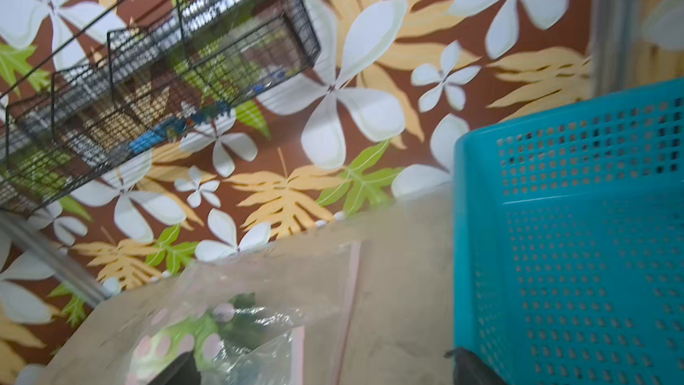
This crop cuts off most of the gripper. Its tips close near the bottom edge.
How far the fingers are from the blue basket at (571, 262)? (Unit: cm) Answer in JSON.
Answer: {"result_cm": 32.9}
